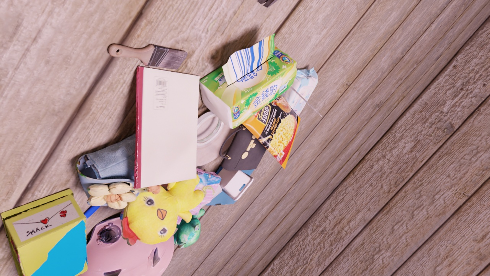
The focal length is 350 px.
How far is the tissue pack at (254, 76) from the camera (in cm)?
73.0
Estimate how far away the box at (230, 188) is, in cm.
115.2
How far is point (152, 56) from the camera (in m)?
0.577
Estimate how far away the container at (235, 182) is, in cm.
100.3
